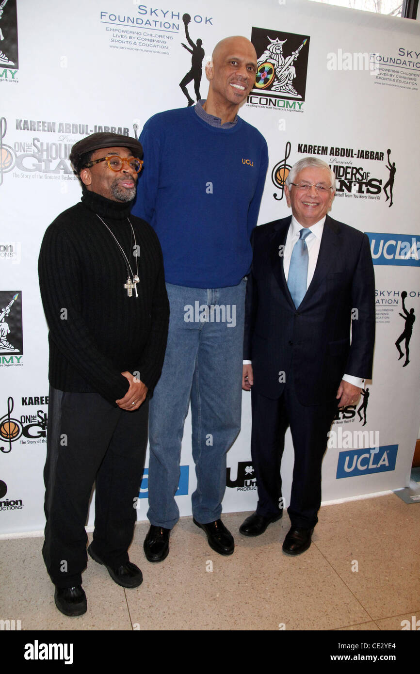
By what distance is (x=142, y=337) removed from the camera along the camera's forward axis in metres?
1.96

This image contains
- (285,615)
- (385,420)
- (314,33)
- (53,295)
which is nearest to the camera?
(53,295)

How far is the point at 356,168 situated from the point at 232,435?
1.62 metres

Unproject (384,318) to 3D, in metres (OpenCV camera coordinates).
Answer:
(1.06, -0.11, 2.93)

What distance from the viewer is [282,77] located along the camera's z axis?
8.05 feet

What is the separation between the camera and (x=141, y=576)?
7.27 feet

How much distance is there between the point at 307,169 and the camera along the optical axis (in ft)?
7.18

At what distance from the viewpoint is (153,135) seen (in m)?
2.09

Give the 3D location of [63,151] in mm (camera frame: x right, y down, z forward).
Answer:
(-683, -863, 2240)

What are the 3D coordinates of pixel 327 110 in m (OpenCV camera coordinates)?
(0.62, -1.21, 2.56)

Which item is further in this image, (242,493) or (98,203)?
(242,493)

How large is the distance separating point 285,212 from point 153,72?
3.13 ft

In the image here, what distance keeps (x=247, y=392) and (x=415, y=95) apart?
1927 mm

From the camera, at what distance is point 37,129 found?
2.19 meters

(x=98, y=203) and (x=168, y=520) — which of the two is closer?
(x=98, y=203)

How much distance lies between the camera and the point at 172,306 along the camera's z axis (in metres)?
2.15

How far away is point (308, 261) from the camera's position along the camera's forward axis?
2.27m

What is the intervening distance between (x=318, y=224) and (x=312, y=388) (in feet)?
2.57

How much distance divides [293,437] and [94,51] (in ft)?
6.75

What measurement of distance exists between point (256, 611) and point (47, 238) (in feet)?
5.82

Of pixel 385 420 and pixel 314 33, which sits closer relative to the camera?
pixel 314 33

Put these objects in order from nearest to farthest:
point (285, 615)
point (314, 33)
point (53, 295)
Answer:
point (53, 295), point (285, 615), point (314, 33)

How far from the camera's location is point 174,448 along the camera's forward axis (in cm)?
231
